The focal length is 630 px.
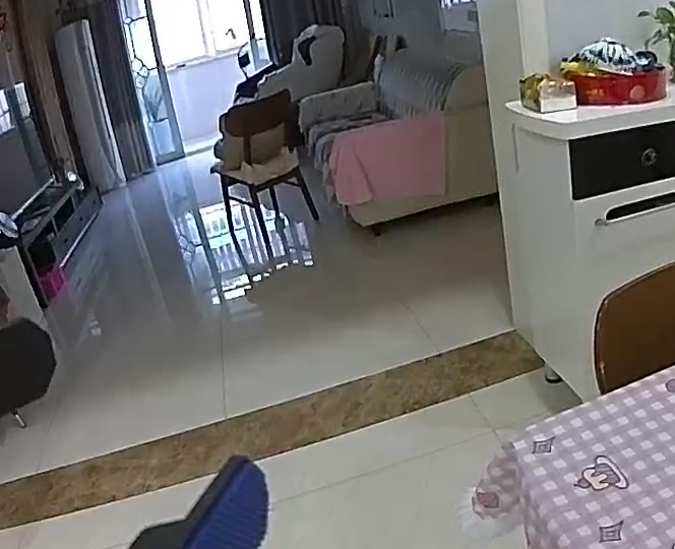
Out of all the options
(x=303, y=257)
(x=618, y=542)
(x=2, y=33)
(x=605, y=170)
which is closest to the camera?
(x=618, y=542)

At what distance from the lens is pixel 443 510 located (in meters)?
1.483

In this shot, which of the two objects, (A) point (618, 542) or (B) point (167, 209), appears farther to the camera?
(B) point (167, 209)

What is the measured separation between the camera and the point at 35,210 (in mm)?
4020

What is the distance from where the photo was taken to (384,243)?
320.3 cm

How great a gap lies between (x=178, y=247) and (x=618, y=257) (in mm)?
2985

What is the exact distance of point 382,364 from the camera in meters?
2.179

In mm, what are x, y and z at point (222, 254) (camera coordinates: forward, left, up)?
(3606, 676, 115)

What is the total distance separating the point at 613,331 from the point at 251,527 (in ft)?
2.355

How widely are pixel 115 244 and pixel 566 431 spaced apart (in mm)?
4095

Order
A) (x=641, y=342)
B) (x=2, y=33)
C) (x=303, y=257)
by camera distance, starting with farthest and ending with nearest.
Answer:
(x=2, y=33), (x=303, y=257), (x=641, y=342)

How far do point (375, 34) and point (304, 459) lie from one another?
14.063 feet

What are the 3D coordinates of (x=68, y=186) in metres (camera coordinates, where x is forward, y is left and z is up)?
(4.614, 2.164, 0.680)

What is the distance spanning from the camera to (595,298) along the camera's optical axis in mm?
1474

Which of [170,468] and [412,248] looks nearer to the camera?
[170,468]

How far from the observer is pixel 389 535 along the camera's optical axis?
144.9 cm

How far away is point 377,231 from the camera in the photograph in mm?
3388

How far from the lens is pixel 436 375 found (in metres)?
2.038

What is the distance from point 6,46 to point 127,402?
3616 millimetres

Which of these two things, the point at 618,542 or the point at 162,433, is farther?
the point at 162,433

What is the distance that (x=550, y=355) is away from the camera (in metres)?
1.784

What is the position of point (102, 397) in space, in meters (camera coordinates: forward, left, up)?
(2.420, 0.988, -0.481)

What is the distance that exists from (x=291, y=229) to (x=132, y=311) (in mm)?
1072
